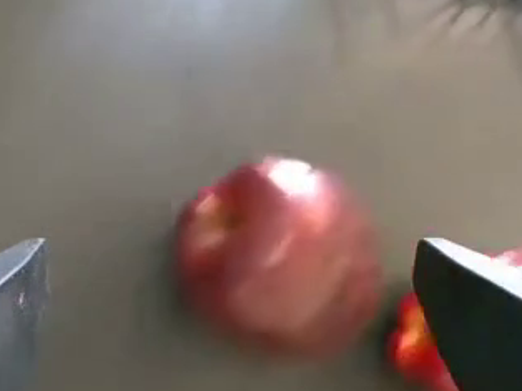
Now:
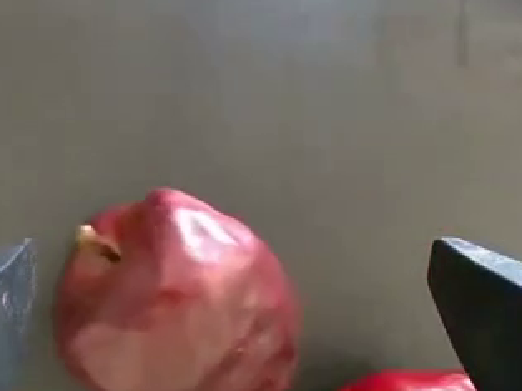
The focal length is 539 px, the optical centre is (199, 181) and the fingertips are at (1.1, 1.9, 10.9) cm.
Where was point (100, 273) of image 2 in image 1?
[225, 233]
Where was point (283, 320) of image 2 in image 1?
[363, 251]
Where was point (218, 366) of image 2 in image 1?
[327, 298]
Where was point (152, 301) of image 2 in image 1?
[268, 251]
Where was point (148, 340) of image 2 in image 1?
[271, 283]
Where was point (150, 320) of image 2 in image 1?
[269, 266]
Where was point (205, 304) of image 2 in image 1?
[310, 249]
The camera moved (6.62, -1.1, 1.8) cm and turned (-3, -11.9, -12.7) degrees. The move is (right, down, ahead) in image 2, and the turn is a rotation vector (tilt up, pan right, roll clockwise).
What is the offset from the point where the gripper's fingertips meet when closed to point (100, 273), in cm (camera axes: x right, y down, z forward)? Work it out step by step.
Same point in image 1: (225, 233)
Lens distortion: small
Without the rotation = (225, 233) rotated by (3, 11.9, 12.7) degrees = (329, 223)
Disparity in x = 329 - 100 = 229 px
Pixels from centre = 329 - 199 = 130 px
Depth = (focal length * move right - pixels from centre * move ahead) / disparity = (539 * 6.62 - 130 * 1.8) / 229 = (3568.18 - 234) / 229 = 3334.18 / 229 = 14.6 cm
Right of the camera = (x - centre x) * depth / focal length = (100 - 199) * 14.6 / 539 = -2.7 cm
Down from the camera = (y - centre y) * depth / focal length = (273 - 181) * 14.6 / 539 = 2.5 cm
From the fingertips = (right, down, depth) - fingertips = (-2.7, 2.5, 14.6) - (1.1, 1.9, 10.9) = (-3.8, 0.6, 3.7) cm
Between the fingers? no
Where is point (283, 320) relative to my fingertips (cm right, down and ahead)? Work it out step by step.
Same point in image 1: (363, 251)
Lens distortion: small
Without the rotation = (363, 251) rotated by (3, 11.9, 12.7) degrees = (474, 277)
Disparity in x = 474 - 283 = 191 px
Pixels from centre = 474 - 199 = 275 px
Depth = (focal length * move right - pixels from centre * move ahead) / disparity = (539 * 6.62 - 275 * 1.8) / 191 = (3568.18 - 495) / 191 = 3073.18 / 191 = 16.1 cm
Right of the camera = (x - centre x) * depth / focal length = (283 - 199) * 16.1 / 539 = 2.5 cm
Down from the camera = (y - centre y) * depth / focal length = (320 - 181) * 16.1 / 539 = 4.2 cm
From the fingertips = (right, down, depth) - fingertips = (2.5, 4.2, 16.1) - (1.1, 1.9, 10.9) = (1.4, 2.3, 5.2) cm
Between the fingers? no
